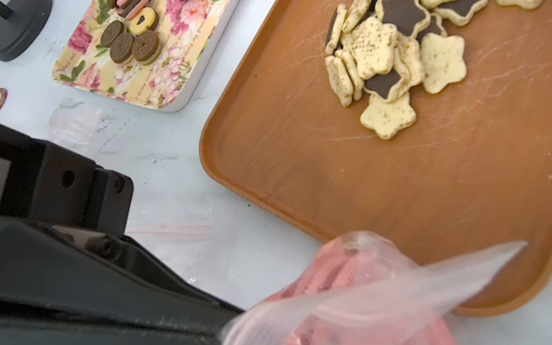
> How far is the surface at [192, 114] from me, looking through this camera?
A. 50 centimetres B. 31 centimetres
B
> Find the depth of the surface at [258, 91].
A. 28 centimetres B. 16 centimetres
A
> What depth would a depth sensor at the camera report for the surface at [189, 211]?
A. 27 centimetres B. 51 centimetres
A
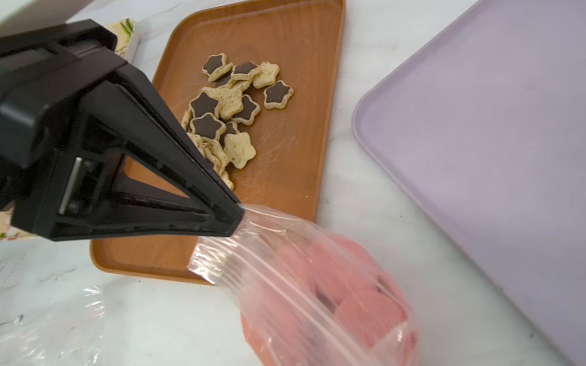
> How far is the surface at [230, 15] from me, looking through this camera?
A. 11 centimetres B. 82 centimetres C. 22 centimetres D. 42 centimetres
D
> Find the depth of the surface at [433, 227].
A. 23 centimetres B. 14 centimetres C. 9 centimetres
A
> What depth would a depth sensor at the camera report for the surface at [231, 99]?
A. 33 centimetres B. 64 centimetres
A
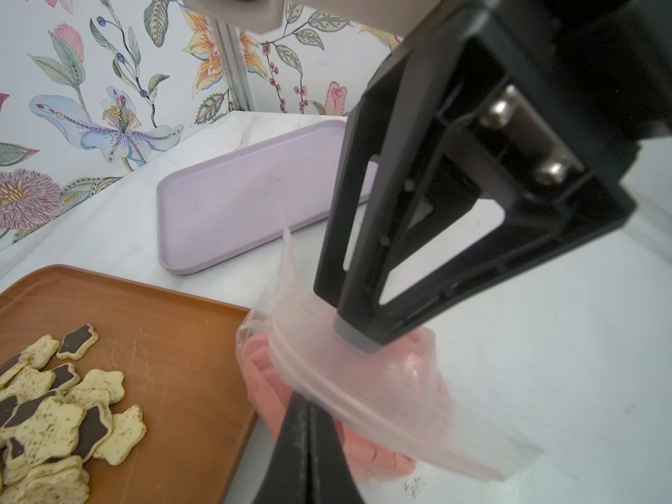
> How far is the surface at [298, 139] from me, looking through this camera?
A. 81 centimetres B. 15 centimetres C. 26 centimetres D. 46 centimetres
D
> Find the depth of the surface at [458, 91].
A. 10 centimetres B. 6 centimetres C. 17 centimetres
B
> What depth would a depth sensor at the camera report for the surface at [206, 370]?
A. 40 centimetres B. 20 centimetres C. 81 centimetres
B
